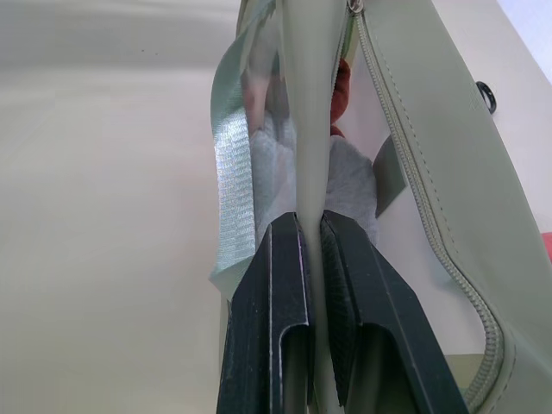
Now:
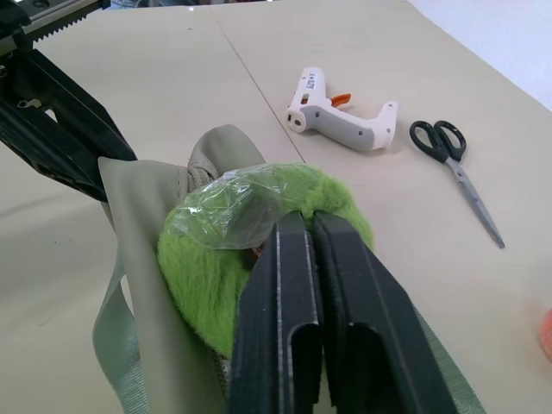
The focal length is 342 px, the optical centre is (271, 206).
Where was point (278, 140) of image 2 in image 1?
hidden
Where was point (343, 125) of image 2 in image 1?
hidden
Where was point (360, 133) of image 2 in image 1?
hidden
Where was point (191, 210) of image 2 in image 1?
out of view
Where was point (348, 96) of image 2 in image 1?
hidden
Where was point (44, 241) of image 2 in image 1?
[118, 53]
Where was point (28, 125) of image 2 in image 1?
out of view
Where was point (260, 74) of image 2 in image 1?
out of view
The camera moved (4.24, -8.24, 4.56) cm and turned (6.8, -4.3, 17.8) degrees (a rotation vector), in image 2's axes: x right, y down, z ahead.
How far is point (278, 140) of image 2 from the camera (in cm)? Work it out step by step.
Match in image 1: hidden, so can't triangulate
Estimated depth ≈ 38.3 cm
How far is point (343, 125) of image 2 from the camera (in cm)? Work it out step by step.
Match in image 1: hidden, so can't triangulate
Estimated depth ≈ 38.6 cm
